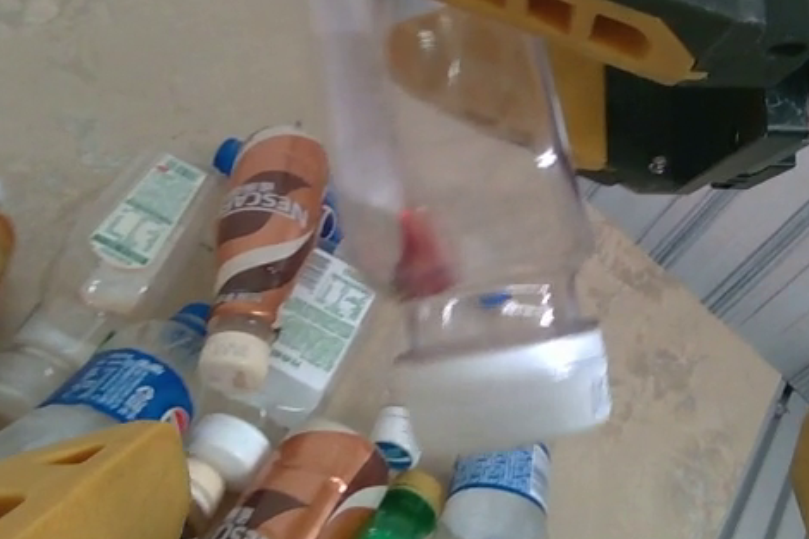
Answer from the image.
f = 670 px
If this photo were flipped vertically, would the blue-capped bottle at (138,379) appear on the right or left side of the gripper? left
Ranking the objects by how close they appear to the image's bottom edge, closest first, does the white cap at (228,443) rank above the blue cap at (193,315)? yes
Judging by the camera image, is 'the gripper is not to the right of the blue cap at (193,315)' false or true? false
